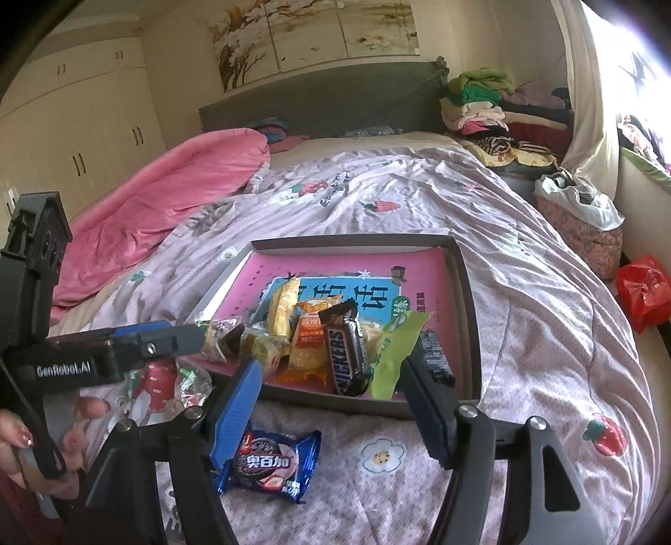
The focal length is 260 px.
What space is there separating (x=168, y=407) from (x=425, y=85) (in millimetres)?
2176

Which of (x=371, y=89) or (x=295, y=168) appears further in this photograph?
(x=371, y=89)

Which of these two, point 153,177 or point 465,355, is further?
point 153,177

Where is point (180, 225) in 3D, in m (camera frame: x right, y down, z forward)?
(-0.399, -0.177, 0.576)

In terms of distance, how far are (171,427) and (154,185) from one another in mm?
870

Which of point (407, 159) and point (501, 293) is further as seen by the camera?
point (407, 159)

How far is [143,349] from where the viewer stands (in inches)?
4.14

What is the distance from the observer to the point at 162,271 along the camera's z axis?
40.9 centimetres

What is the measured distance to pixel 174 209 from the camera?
62.8cm

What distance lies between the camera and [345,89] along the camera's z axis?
1512mm

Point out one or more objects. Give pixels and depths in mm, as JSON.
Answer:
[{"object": "tray", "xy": [468, 302], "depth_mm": 227}]

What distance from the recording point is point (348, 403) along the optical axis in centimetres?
17.6

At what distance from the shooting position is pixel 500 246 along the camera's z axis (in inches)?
12.19

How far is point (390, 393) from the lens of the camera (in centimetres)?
17.4

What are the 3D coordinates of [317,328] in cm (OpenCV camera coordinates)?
(-1.4, 3.2, 23.2)

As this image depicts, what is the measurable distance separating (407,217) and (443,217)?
0.07 meters

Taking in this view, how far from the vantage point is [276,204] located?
0.55 meters

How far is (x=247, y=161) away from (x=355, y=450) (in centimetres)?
99.7
